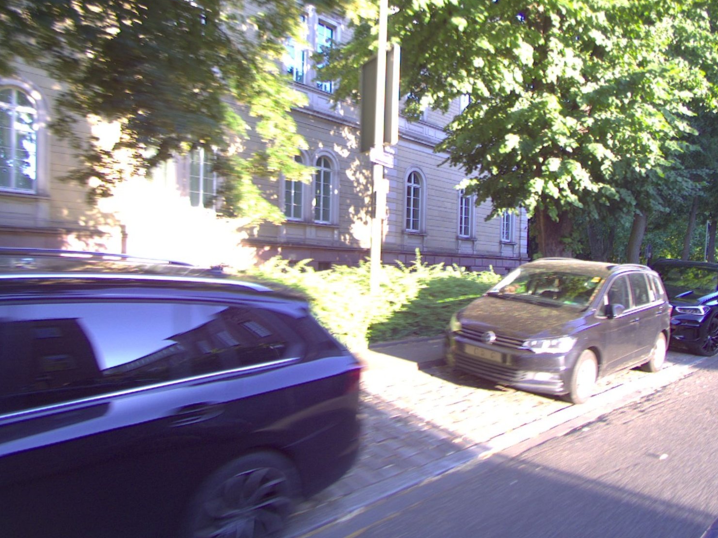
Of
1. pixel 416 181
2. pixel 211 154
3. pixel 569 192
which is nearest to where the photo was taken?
pixel 211 154

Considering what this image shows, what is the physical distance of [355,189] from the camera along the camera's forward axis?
25.0 metres

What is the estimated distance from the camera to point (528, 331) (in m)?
5.57

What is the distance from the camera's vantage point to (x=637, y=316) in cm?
667

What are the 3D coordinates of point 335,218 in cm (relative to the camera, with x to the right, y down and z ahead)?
(-117, -241, 2400)

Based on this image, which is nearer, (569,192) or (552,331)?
(552,331)

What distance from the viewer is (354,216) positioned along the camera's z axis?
24965mm

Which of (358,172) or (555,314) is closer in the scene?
(555,314)

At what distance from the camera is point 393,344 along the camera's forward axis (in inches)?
304

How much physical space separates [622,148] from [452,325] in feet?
27.3

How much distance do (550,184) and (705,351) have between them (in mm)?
4521

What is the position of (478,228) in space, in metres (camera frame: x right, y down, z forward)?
(7.82, -2.57, 31.78)

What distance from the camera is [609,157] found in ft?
38.5

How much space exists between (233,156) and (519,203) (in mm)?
8029

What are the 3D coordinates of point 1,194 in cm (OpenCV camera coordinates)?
(-1101, -222, 1471)

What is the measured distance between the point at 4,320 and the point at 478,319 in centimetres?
518

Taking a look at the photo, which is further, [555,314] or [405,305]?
[405,305]

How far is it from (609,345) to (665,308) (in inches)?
89.9

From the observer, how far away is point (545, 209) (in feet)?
45.6

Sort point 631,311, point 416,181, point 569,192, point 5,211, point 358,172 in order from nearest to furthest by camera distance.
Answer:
point 631,311, point 569,192, point 5,211, point 358,172, point 416,181

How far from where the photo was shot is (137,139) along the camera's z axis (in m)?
4.83

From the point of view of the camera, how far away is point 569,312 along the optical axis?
5801mm

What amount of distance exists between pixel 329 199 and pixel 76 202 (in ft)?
37.6
